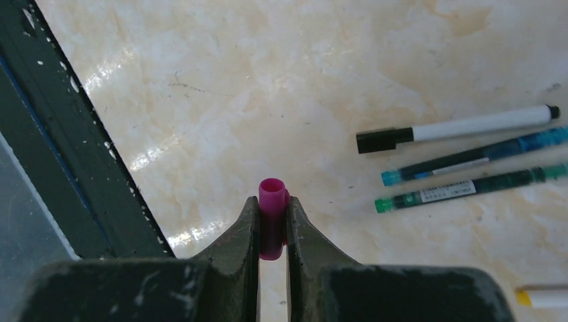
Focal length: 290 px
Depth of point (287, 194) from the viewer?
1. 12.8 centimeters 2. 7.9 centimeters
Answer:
1
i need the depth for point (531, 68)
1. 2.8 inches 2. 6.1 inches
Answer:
2
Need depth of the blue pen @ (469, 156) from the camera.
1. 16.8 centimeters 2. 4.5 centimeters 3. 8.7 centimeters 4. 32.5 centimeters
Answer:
1
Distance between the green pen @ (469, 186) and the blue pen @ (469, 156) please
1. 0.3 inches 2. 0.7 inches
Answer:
2
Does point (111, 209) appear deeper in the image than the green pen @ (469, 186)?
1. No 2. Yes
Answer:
2
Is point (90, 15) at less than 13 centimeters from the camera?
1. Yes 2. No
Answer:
2
